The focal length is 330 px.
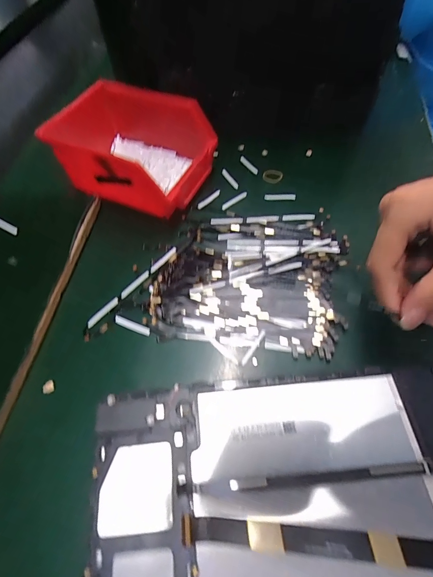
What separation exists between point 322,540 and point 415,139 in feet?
1.477

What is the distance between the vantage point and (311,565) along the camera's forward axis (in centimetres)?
17.3

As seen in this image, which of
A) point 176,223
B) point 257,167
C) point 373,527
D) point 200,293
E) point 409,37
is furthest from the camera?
point 409,37

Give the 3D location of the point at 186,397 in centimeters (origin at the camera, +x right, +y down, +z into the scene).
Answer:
(-2.0, 7.1, 21.8)

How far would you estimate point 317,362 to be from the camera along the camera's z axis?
254 mm

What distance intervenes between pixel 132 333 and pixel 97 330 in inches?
1.22

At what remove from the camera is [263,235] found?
32.7 centimetres

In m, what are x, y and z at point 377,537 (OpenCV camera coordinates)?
(0.086, 0.133, 0.179)

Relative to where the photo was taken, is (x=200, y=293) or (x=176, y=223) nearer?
(x=200, y=293)

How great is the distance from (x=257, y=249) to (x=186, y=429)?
0.175 m

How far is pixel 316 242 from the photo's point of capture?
12.37 inches

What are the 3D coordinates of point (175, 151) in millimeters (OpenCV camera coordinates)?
(-48, -159, 387)

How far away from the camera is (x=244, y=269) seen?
0.971 ft

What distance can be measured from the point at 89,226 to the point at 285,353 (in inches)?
8.79

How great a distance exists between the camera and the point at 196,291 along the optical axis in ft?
0.938

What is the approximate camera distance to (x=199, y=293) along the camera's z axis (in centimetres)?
28.5

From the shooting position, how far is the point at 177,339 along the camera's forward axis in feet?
0.886

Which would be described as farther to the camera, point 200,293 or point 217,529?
point 200,293

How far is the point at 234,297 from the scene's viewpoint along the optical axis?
284 millimetres

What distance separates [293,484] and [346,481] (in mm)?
31

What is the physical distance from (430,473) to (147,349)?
203mm

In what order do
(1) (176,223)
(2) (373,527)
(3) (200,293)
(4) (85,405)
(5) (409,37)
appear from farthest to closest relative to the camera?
1. (5) (409,37)
2. (1) (176,223)
3. (3) (200,293)
4. (4) (85,405)
5. (2) (373,527)

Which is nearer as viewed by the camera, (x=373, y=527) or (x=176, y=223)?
(x=373, y=527)
